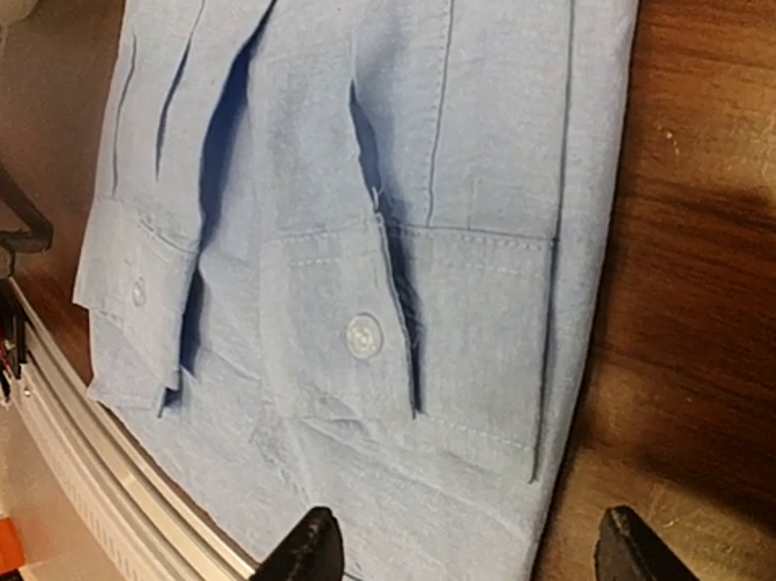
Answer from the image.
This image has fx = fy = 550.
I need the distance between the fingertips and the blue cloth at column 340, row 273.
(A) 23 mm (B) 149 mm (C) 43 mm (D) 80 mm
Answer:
(D) 80 mm
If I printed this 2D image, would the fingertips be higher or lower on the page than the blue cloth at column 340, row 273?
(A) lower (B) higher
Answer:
(A) lower
